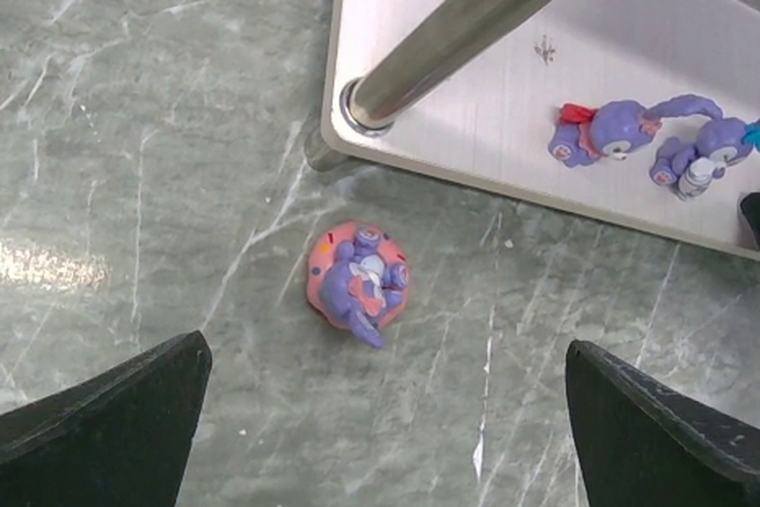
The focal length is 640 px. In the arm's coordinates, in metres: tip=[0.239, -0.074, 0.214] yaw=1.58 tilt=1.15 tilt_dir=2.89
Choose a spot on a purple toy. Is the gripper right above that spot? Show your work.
Purple toy: at (724, 141)
Spot straight below the gripper: (200, 375)
Error right in the picture ≈ 0.266 m
Error up in the picture ≈ 0.142 m
Picture right, in the arm's axes = (cos(yaw), sin(yaw)) = (cos(1.58), sin(1.58)) = (-0.009, 1.000)
Picture up, in the arm's axes = (-sin(yaw), cos(yaw)) = (-1.000, -0.009)
Move = error right * picture right + error up * picture up = 0.266 * (-0.009, 1.000) + 0.142 * (-1.000, -0.009) = (-0.144, 0.265) m
Target = tip + move = (0.239, -0.074) + (-0.144, 0.265) = (0.095, 0.191) m
Length of the move = sqrt((-0.144)^2 + 0.265^2) = 0.302 m
Lined up (within 0.02 m)? 0.302 >= 0.02, so no
